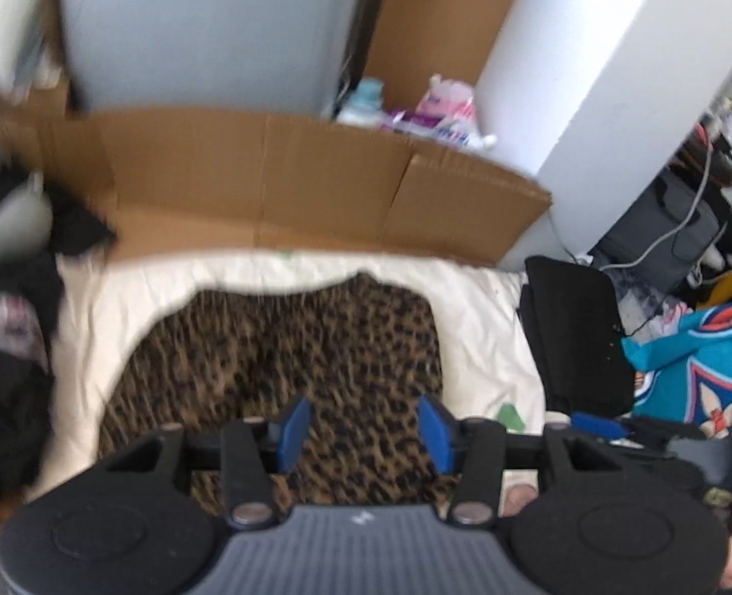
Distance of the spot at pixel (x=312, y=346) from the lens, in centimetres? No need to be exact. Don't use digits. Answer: Forty-nine centimetres.
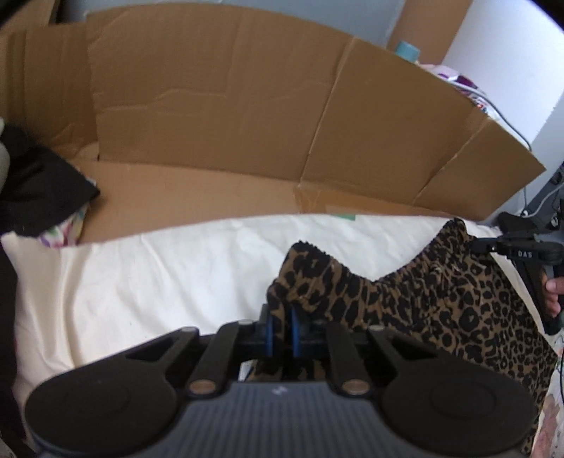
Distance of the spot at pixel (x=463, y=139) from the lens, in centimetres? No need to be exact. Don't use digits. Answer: Thirty-one centimetres.
